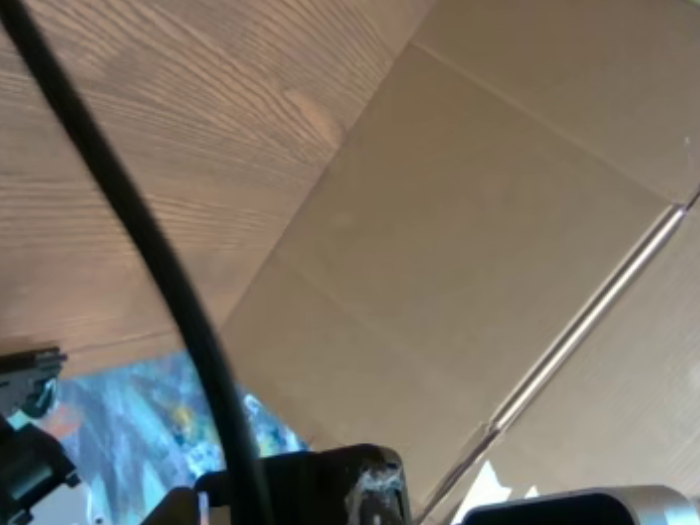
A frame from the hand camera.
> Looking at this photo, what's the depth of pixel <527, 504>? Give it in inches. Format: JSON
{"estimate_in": 5.3}
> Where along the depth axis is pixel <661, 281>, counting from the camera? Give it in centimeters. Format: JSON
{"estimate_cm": 89.9}
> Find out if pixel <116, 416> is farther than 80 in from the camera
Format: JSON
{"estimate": false}
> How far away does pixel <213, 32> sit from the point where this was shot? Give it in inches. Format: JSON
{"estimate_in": 23.3}
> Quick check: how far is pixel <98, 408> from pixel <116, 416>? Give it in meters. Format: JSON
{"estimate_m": 0.041}
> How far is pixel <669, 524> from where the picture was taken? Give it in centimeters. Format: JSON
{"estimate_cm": 12.3}
